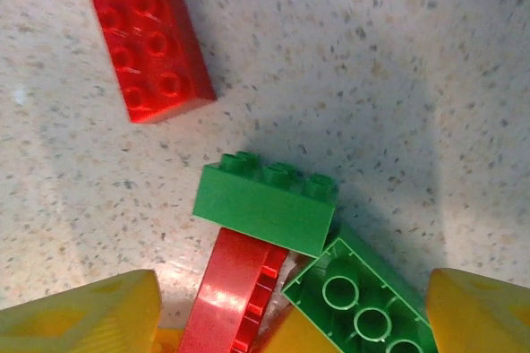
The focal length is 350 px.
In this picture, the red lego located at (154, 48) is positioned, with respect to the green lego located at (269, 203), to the left.
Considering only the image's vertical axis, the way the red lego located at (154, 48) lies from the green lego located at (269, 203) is up.
